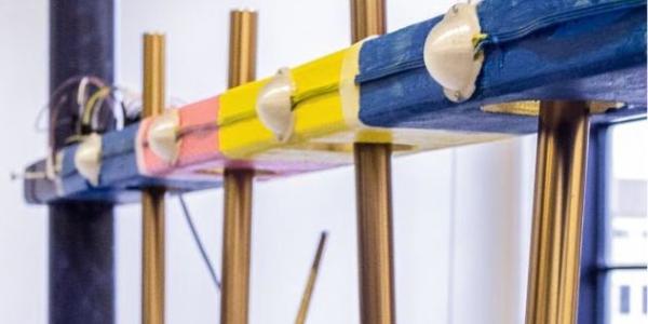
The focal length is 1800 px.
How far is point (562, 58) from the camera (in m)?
1.250
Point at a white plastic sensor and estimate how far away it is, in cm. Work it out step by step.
Pixel: (278, 105)
Edges: (278, 139), (281, 68)
Size in pixels = √((281 - 278)² + (139 - 68)²) = 71 px
Real size ≈ 6.3 cm
Distance from the camera = focal length × real size / size in pixels = 1800 × 6.3 / 71 = 159.7 cm
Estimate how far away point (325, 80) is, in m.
1.510
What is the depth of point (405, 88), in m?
1.402
